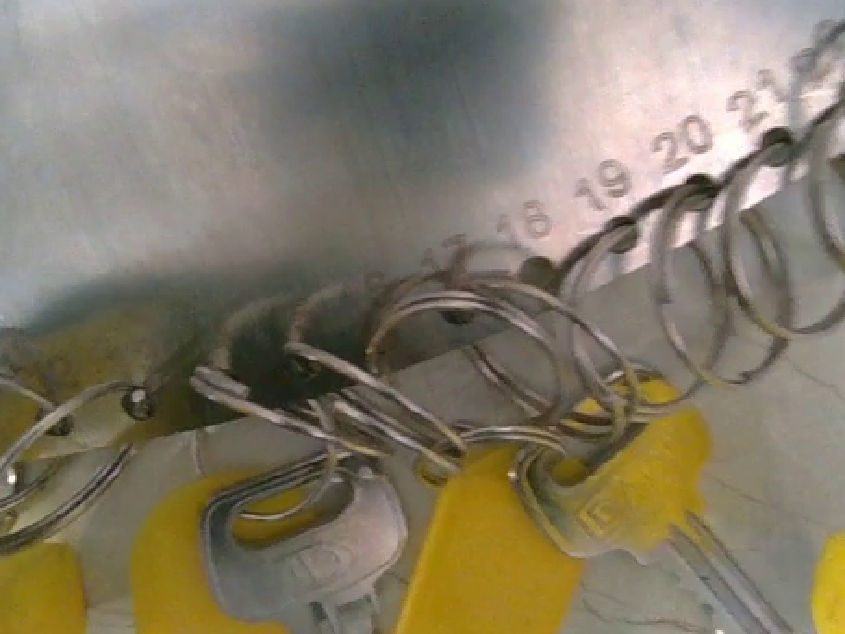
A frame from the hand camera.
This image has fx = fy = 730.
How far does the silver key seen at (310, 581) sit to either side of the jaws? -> 0.7 in to the left
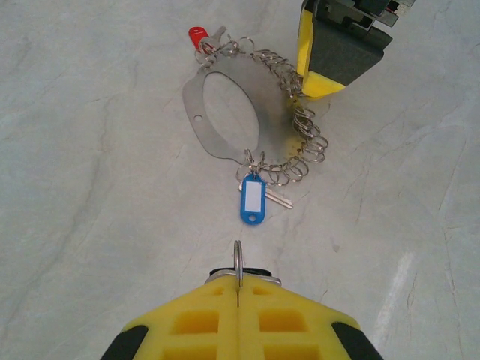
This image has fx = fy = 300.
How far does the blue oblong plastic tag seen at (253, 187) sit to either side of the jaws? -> 0.6 in to the right
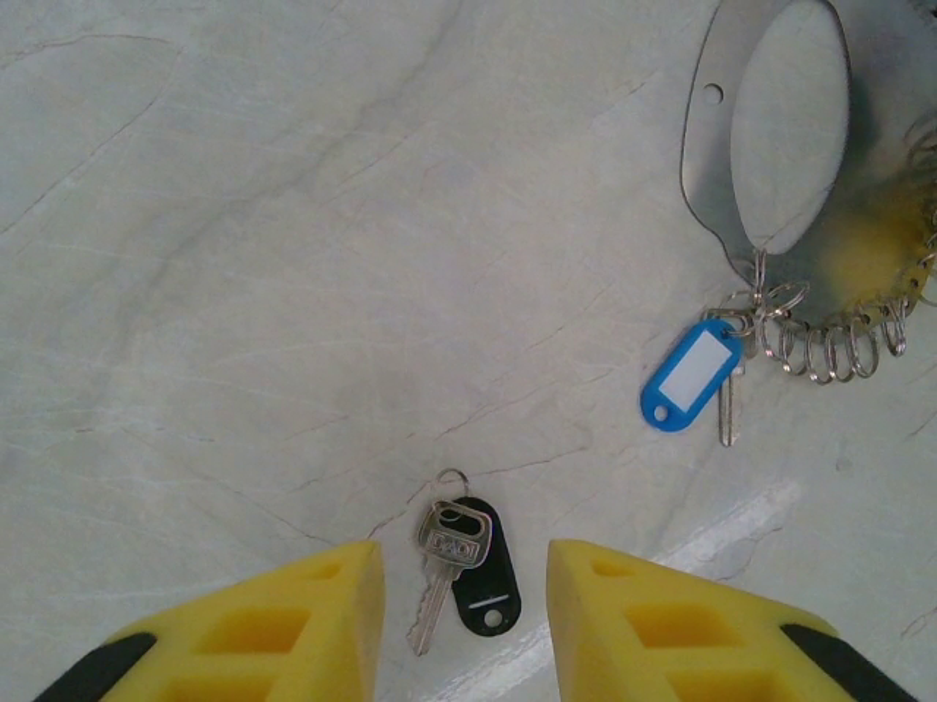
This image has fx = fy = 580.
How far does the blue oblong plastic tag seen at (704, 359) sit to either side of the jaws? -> 3.7 in to the right
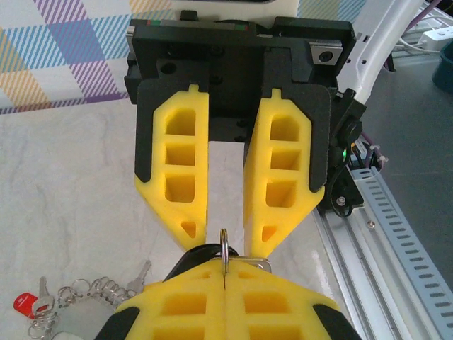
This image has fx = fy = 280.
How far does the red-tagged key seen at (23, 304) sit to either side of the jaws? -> 10.4 in to the left
